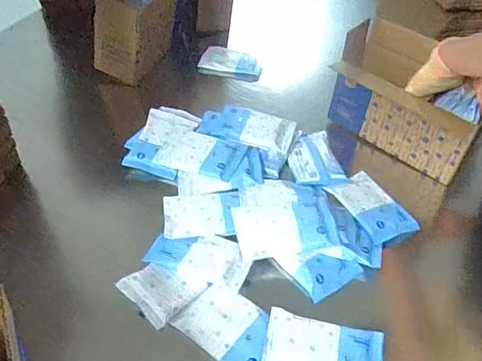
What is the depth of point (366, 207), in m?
0.670
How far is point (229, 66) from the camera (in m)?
0.969
